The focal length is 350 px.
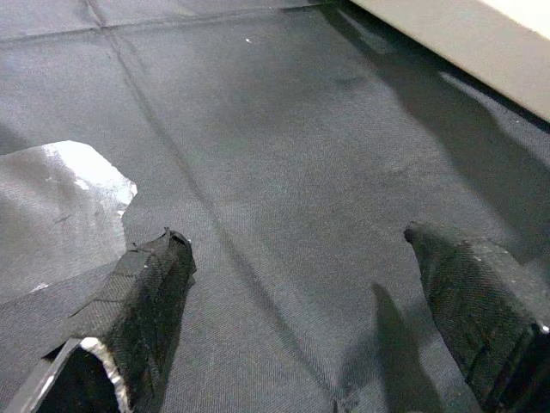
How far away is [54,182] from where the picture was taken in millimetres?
135

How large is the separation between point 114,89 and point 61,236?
0.092 meters

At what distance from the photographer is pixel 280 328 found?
11.0 centimetres

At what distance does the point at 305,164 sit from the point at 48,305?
0.111 meters

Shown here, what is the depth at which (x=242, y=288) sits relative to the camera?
0.118 metres

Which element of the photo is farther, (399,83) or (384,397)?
(399,83)

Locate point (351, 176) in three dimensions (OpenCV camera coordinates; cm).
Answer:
(3.3, -1.4, 16.2)

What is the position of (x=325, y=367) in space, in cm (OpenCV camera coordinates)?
(1.4, 4.8, 10.5)

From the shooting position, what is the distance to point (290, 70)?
21.1 cm

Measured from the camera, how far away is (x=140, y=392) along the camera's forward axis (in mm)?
71

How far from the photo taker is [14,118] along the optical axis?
15.4 cm

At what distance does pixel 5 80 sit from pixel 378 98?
194 mm

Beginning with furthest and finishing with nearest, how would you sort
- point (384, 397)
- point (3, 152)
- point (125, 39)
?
1. point (125, 39)
2. point (3, 152)
3. point (384, 397)

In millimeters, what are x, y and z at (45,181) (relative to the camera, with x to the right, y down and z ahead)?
(-90, -10, 134)

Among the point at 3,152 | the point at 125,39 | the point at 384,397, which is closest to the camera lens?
the point at 384,397

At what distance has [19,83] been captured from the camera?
169mm

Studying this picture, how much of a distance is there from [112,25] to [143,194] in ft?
0.446

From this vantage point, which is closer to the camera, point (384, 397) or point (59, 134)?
point (384, 397)

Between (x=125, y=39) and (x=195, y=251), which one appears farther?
(x=125, y=39)

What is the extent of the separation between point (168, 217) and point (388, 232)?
88mm

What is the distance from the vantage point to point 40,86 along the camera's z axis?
17.1 cm

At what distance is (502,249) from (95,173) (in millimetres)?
142

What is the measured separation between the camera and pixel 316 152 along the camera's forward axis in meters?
0.168
